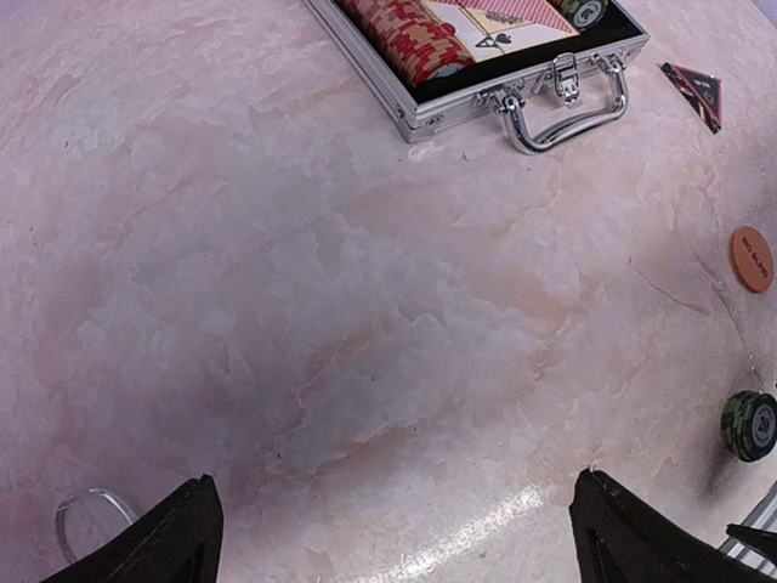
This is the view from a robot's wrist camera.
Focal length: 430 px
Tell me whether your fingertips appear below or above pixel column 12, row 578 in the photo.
Above.
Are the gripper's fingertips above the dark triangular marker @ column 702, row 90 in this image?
No.
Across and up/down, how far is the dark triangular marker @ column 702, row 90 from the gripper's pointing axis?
Right 9.9 inches / up 4.8 inches.
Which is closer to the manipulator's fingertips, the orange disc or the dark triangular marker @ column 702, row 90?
The orange disc.
